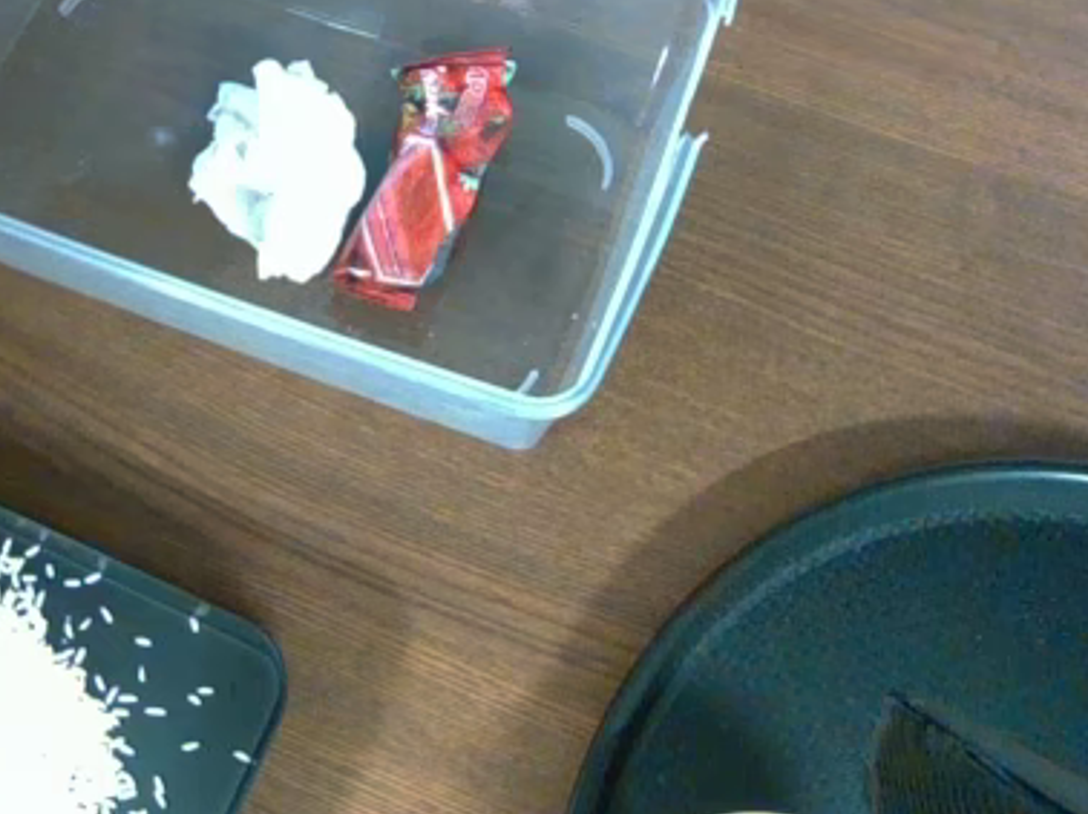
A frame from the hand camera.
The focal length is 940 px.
Find the true width of the tissue at [277, 174]. I need it in centimetres. Roughly is fine. Tell me briefly.
Somewhere near 7 cm.
Please report the distance between the lens and the shallow black tray at [1075, 602]. I need it in centimetres. Roughly is fine. Tell me briefly.
The depth is 35 cm.
Let me know the depth of the tissue at [277, 174]. I need it in centimetres. Roughly is fine. Tell me briefly.
It's roughly 37 cm from the lens.
